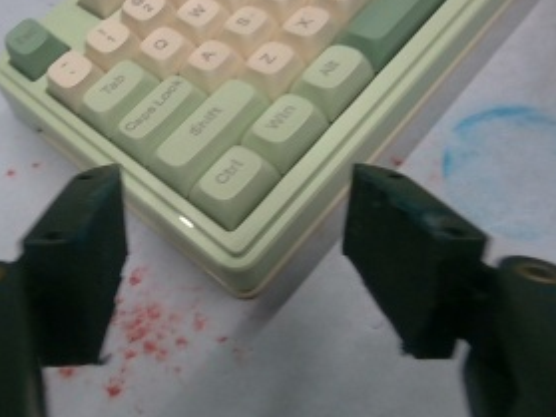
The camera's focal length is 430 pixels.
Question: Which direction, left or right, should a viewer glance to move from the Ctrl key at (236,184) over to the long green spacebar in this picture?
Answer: right

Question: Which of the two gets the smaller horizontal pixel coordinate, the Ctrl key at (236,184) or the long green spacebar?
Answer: the Ctrl key

